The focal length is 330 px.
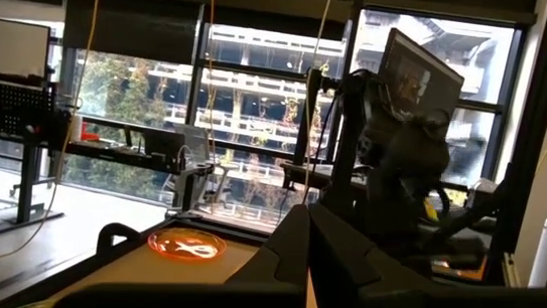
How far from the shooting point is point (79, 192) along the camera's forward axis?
11.456 ft

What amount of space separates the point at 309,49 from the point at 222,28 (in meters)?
0.905

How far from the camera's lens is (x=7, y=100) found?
2048 millimetres

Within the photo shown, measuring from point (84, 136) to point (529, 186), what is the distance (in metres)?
2.453

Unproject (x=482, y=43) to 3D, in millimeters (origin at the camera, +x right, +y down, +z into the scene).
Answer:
(1993, -1055, 3102)

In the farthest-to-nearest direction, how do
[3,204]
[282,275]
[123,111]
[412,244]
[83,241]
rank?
1. [123,111]
2. [3,204]
3. [83,241]
4. [412,244]
5. [282,275]

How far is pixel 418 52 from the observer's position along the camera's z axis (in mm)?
1059

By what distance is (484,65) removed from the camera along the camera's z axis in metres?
3.122

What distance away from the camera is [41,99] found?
2032 mm

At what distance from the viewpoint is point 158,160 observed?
6.709 feet

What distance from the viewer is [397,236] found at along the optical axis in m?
0.386

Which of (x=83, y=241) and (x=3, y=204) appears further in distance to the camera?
(x=3, y=204)

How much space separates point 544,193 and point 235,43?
3.153 metres

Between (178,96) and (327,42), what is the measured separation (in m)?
1.594

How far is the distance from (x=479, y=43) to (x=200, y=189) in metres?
2.917

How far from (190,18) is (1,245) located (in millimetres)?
2477

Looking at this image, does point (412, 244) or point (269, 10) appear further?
point (269, 10)

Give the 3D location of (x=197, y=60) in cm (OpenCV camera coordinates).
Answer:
(-77.1, -94.7, 333.7)

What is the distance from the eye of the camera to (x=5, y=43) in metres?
2.830

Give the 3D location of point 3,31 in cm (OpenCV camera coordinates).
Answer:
(-234.1, -106.0, 282.7)

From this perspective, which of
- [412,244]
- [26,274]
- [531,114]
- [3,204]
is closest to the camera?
[412,244]

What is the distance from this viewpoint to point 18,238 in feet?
7.476
